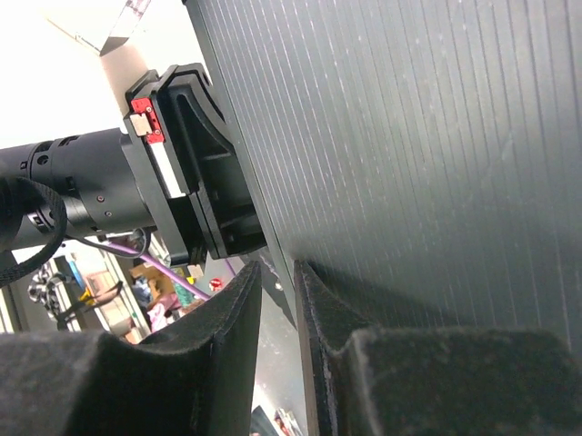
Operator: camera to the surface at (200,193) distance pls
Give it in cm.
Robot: 18.3
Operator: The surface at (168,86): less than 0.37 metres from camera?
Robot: Yes.
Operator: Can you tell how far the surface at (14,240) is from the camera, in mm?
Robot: 175
